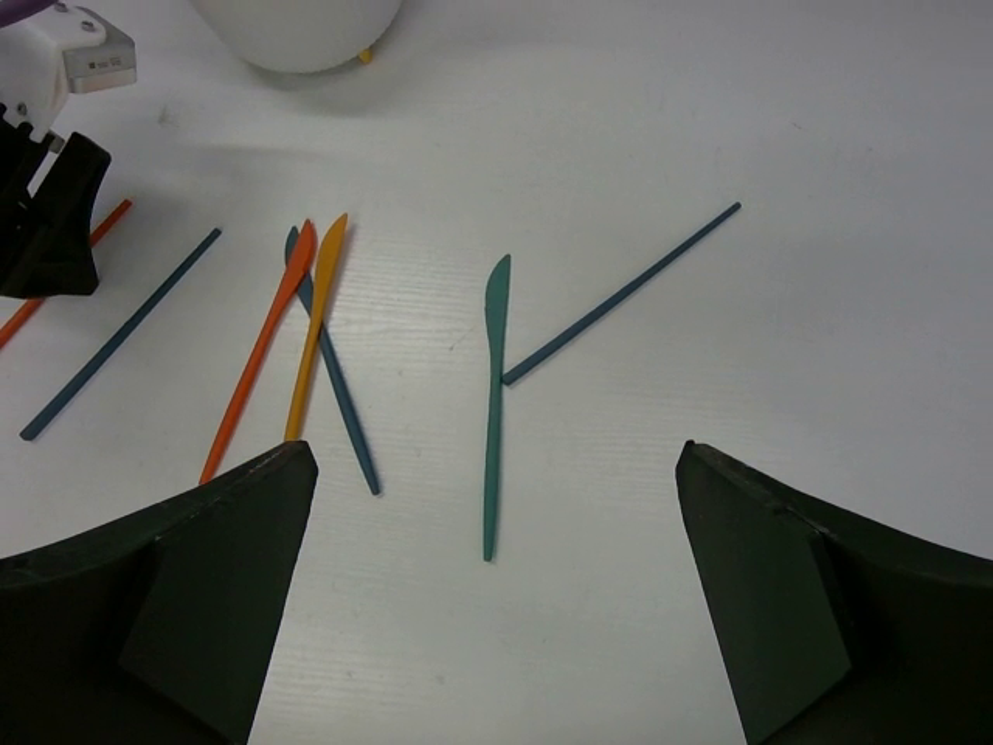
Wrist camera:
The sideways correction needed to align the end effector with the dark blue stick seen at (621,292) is 79mm to the right.
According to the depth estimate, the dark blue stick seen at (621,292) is 379mm from the camera.
